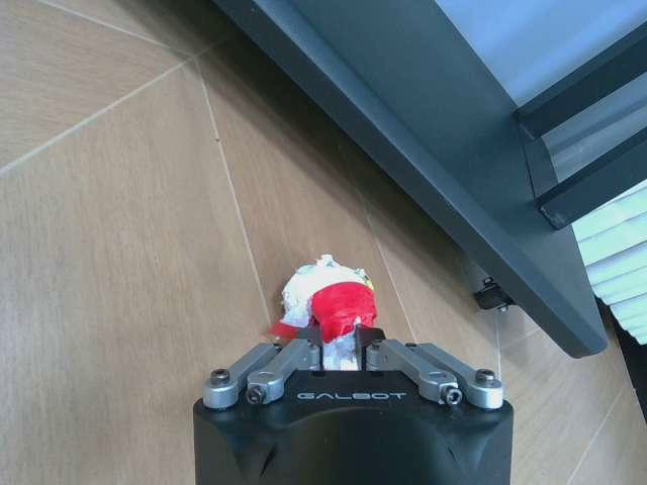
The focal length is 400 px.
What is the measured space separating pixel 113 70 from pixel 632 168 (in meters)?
0.446

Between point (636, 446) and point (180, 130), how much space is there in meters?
0.737

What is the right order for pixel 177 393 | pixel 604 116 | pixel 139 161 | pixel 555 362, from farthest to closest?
pixel 604 116 > pixel 555 362 > pixel 139 161 > pixel 177 393

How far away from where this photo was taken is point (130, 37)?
0.263m

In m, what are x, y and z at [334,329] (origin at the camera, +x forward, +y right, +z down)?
(0.201, 0.009, 0.043)

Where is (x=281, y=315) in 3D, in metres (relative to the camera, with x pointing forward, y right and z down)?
(0.248, -0.022, 0.045)

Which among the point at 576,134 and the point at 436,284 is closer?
the point at 436,284

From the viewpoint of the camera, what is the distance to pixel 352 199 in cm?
35.5

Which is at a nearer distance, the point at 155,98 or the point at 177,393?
the point at 177,393

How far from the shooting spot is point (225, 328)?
0.219 m

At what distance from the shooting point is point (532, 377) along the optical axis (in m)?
0.445

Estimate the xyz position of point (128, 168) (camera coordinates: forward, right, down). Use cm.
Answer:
(22.1, -10.6, -4.3)

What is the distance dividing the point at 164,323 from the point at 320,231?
0.145 m

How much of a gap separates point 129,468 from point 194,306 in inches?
3.09

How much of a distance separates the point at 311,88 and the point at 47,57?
0.151 meters

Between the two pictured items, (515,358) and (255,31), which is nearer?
(255,31)

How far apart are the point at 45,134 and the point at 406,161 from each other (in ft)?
0.705

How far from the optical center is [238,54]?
1.092 feet

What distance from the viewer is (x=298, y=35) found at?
0.808ft

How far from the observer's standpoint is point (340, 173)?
0.360 m

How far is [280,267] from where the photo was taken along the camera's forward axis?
264mm

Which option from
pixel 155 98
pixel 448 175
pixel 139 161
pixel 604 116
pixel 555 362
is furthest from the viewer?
pixel 604 116

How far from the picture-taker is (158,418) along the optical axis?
178 millimetres
